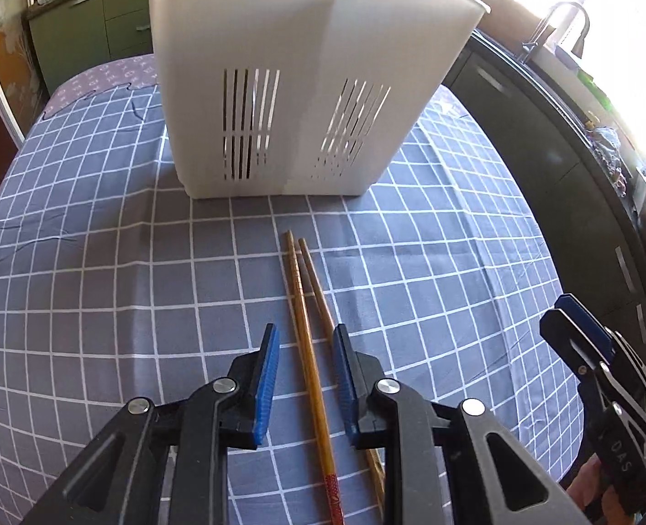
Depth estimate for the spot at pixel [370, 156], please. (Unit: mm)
161 mm

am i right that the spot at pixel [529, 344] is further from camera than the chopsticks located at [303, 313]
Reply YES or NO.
YES

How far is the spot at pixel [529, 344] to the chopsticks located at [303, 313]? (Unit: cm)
20.6 cm

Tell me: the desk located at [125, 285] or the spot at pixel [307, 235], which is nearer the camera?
the desk located at [125, 285]

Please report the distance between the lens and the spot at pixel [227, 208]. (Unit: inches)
6.7 in

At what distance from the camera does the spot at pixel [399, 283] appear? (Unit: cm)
18.1 cm

